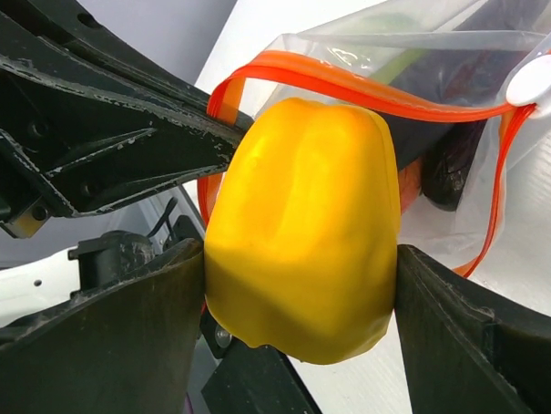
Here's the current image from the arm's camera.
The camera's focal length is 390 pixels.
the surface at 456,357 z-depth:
3.3 in
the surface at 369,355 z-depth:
13.3 in
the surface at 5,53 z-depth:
5.2 in
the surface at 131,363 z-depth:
3.4 in
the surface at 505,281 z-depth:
10.4 in
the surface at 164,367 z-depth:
4.1 in
